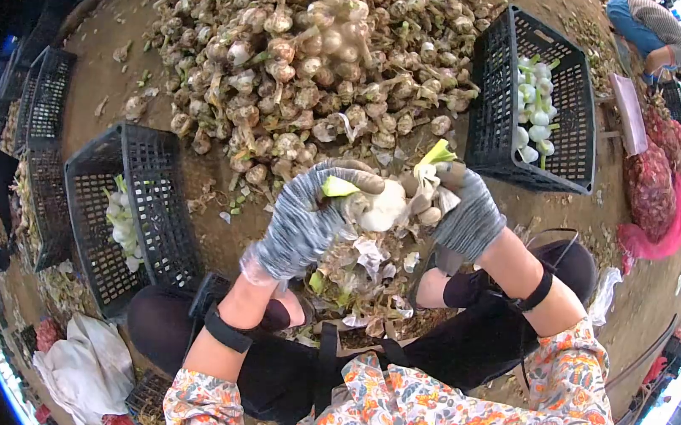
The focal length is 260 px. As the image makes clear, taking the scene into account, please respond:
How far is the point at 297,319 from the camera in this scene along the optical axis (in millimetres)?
556

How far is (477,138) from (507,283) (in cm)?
46.9

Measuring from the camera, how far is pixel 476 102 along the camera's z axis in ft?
1.962

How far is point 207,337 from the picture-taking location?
230 millimetres

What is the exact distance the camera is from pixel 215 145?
0.630m

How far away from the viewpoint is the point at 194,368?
0.222 meters

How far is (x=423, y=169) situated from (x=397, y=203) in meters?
0.044

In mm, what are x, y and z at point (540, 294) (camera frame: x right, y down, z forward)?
(236, 98, 228)

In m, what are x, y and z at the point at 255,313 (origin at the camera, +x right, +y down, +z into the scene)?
(-0.092, 0.107, 0.252)

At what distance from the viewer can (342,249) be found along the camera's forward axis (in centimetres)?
58.7

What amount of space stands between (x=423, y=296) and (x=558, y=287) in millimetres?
367

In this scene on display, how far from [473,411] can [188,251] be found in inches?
27.13

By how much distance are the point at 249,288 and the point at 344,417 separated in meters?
0.181

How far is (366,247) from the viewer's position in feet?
1.921

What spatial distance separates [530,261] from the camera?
0.235m

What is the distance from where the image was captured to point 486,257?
10.15 inches

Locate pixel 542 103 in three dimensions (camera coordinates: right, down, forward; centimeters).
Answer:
(55.8, -31.5, 51.4)
